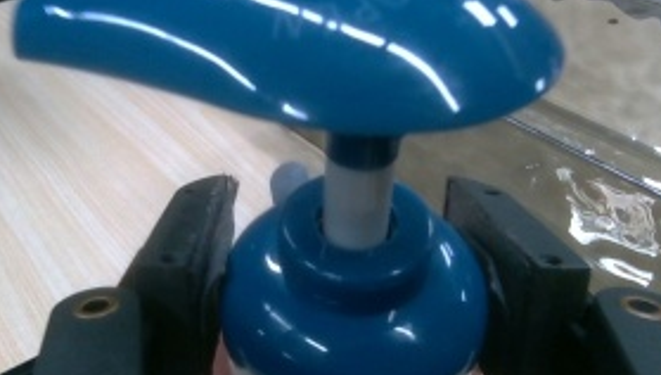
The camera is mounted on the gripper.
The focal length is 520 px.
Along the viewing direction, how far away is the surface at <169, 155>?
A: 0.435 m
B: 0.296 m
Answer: B
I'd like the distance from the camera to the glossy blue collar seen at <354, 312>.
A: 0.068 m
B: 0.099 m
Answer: A
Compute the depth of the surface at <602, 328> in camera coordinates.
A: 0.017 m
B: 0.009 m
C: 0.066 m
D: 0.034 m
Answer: C
